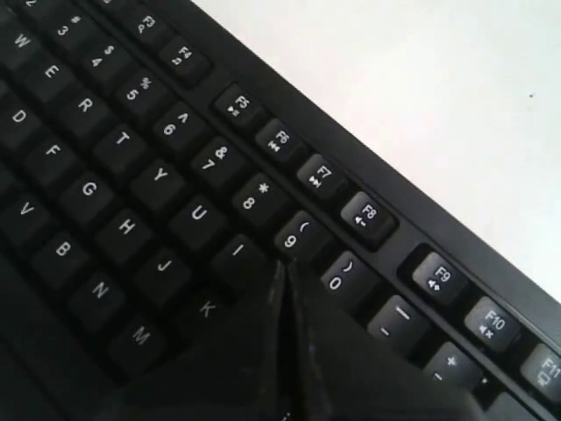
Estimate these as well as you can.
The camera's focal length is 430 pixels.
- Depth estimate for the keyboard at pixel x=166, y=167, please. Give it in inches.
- 5.7 inches
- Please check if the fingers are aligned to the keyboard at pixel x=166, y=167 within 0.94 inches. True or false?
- false
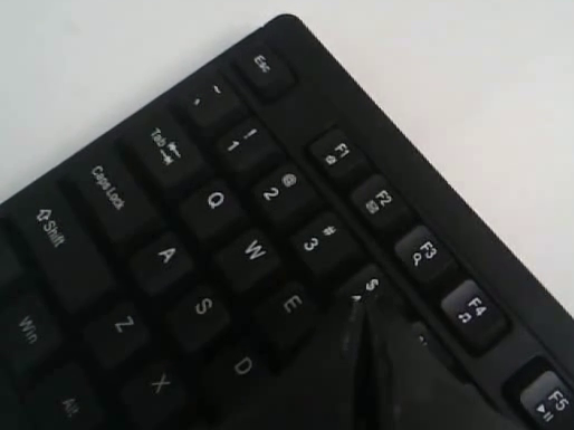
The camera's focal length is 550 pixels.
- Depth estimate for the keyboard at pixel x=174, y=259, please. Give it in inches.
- 6.0 inches
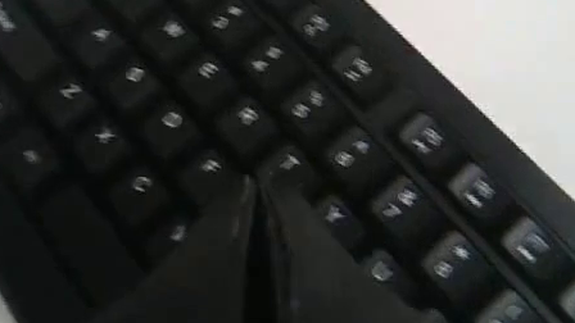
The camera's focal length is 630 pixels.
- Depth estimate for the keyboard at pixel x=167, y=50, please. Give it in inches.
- 8.0 inches
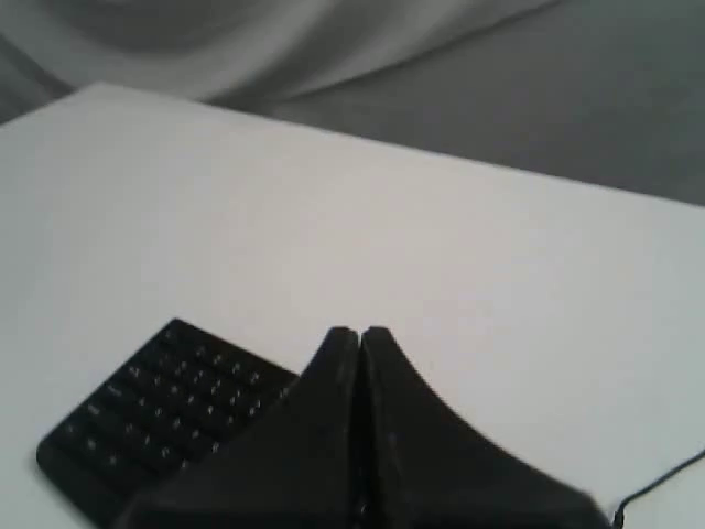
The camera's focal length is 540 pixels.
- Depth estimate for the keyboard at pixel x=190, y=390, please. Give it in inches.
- 16.1 inches
